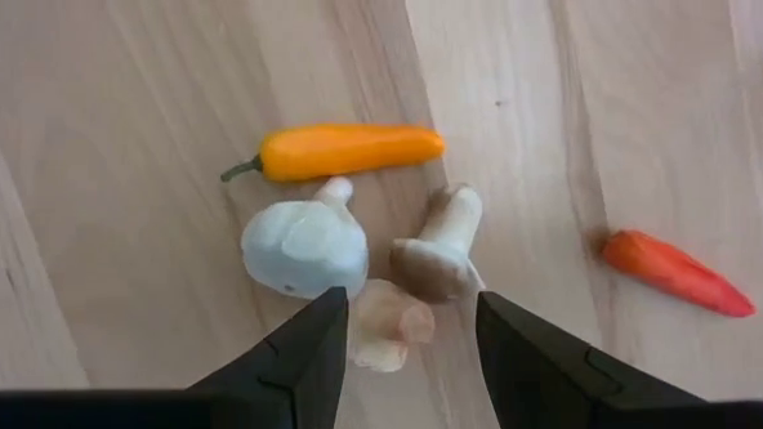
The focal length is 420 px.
From the camera's view, does putting your hand on the right side of the red carrot @ (674,273) and pushing move the red carrot @ (674,273) toward the orange pepper @ (338,150)?
Answer: yes
Placing cropped thumbnails of the red carrot @ (674,273) and the white garlic bulb @ (304,249) side by side in their original left-to-right order, which would be at the right end, the white garlic bulb @ (304,249) or the red carrot @ (674,273)?
Answer: the red carrot
In a top-to-bottom list of what's in the photo, would the white garlic bulb @ (304,249) be placed after the orange pepper @ (338,150)?
Answer: yes
Pushing a blind up over this picture from the bottom, which disappears first: the orange pepper @ (338,150) or the white garlic bulb @ (304,249)?
Answer: the white garlic bulb
If a wiper moved leftward across the whole photo, which would it pass later, the white garlic bulb @ (304,249) or the brown mushroom @ (438,245)?
Answer: the white garlic bulb
